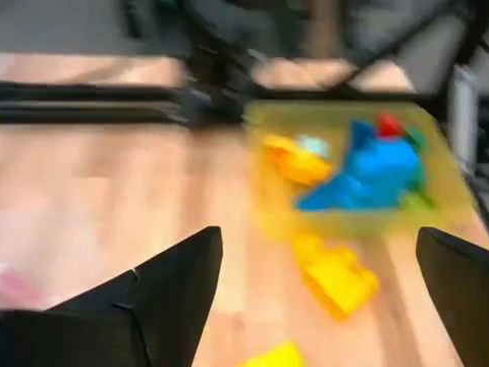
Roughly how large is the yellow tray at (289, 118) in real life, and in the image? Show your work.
Physical size ~ 27.0 cm
Edges: (252, 171), (455, 163)
Apparent size = sqrt((455 - 252)**2 + (171 - 163)**2) = 203 px
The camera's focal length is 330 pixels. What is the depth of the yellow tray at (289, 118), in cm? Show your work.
Distance from the camera = focal length * physical size / apparent size = 330 * 27.0 / 203 = 43.9 cm
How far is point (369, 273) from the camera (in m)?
0.35
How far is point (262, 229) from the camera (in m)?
0.41
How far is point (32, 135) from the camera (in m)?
0.48
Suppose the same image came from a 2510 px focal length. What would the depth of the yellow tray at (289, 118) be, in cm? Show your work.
Distance from the camera = focal length * physical size / apparent size = 2510 * 27.0 / 203 = 333.8 cm
